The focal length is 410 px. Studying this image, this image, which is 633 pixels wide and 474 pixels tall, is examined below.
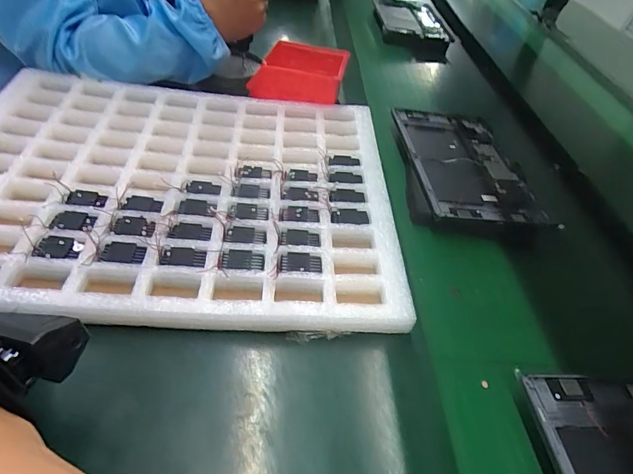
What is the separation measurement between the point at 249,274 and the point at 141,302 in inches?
3.55

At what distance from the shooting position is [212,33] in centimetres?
59.2

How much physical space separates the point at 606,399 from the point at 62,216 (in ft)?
1.664

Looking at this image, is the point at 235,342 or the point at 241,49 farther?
the point at 241,49

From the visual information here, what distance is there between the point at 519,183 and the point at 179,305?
0.470 meters

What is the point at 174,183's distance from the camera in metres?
0.441

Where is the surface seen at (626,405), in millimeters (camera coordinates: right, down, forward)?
(257, 140, 337)

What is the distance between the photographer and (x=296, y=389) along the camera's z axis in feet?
1.066

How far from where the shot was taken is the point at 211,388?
31.6cm

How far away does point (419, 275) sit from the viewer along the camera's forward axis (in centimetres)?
43.4

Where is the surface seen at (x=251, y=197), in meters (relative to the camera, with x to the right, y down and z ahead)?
(-0.070, -0.042, 0.438)

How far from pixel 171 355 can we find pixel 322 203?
21.2cm

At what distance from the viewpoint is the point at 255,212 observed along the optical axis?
422mm

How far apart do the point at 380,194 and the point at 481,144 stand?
0.875 feet

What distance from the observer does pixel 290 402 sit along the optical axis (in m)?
0.319

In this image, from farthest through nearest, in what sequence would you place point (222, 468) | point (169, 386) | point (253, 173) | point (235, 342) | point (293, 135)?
point (293, 135)
point (253, 173)
point (235, 342)
point (169, 386)
point (222, 468)

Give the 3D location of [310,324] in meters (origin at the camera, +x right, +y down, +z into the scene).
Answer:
(-0.005, 0.075, 0.347)

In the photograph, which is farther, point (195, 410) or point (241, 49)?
point (241, 49)

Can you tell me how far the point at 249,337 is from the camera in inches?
13.79

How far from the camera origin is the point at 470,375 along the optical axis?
365mm

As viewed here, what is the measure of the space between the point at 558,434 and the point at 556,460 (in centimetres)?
2.0

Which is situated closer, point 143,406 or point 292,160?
point 143,406

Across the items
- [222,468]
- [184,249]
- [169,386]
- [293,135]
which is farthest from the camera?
[293,135]
